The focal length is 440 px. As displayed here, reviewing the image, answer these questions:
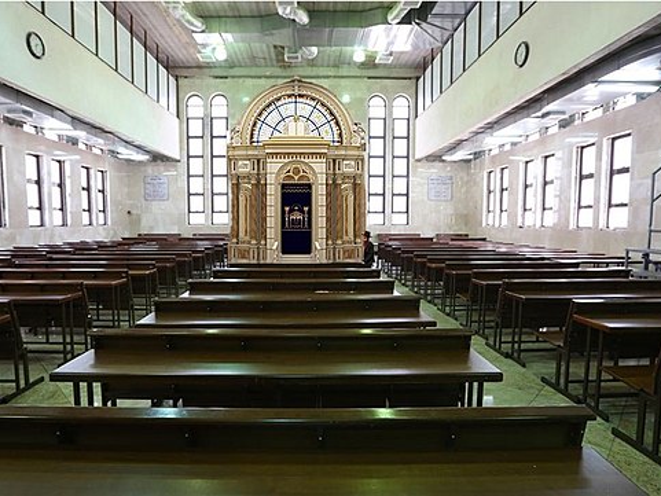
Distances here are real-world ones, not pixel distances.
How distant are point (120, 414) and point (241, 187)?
9.17 meters

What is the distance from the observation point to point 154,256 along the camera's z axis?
23.2 ft

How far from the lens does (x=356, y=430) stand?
125 centimetres

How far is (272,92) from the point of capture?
14.6m

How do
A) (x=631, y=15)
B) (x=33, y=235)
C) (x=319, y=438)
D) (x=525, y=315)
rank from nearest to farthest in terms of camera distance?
(x=319, y=438)
(x=525, y=315)
(x=631, y=15)
(x=33, y=235)

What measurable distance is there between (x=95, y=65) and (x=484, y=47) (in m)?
8.16

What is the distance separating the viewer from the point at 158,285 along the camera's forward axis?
21.5 ft

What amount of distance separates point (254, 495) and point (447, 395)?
1.37 meters

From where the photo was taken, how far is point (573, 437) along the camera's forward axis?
1297 millimetres

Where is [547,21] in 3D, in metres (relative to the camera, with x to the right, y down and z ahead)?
(3.31, -3.46, 6.82)

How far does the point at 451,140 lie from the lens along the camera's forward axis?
11132 mm

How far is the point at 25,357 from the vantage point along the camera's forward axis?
3356 millimetres

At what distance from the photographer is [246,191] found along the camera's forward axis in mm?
10109

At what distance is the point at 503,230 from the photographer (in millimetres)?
12539

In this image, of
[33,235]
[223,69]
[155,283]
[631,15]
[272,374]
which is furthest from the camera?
[223,69]

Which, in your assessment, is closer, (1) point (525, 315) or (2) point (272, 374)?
(2) point (272, 374)

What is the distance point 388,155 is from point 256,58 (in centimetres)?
532

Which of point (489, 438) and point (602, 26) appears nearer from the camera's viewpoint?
point (489, 438)

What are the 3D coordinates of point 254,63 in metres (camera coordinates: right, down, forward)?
(-2.44, -5.93, 14.23)

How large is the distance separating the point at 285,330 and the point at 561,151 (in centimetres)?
911

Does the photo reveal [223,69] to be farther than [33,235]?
Yes

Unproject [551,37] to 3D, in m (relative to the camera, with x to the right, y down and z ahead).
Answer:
(3.30, -3.14, 6.67)

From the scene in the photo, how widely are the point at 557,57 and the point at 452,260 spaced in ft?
10.9
